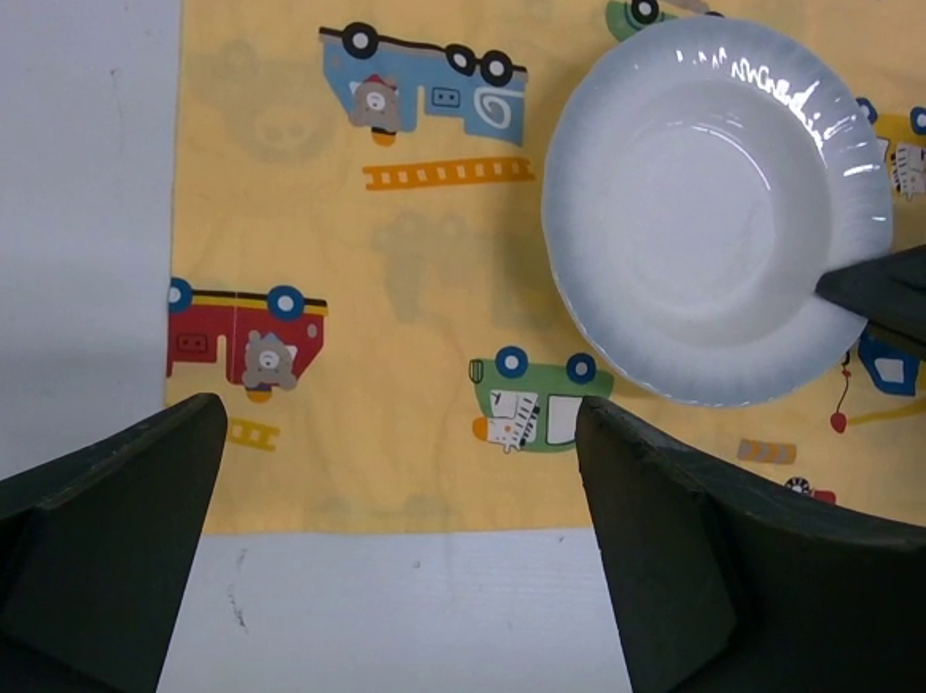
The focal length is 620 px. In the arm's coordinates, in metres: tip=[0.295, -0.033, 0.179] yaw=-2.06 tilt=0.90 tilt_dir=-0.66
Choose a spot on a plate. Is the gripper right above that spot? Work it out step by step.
Plate: at (715, 175)
Where the gripper would land: (338, 368)
Offset right in the picture: about 0.213 m
Offset up in the picture: about 0.108 m
Picture right, in the arm's axes = (cos(yaw), sin(yaw)) = (cos(-2.06), sin(-2.06)) = (-0.470, -0.883)
Picture up, in the arm's axes = (-sin(yaw), cos(yaw)) = (0.883, -0.470)
Move = offset right * picture right + offset up * picture up = 0.213 * (-0.470, -0.883) + 0.108 * (0.883, -0.470) = (-0.005, -0.239) m
New position = tip + move = (0.295, -0.033) + (-0.005, -0.239) = (0.290, -0.272) m
Distance to move = sqrt((-0.005)^2 + (-0.239)^2) = 0.239 m
Lined up (within 0.02 m)? 0.239 >= 0.02, so no
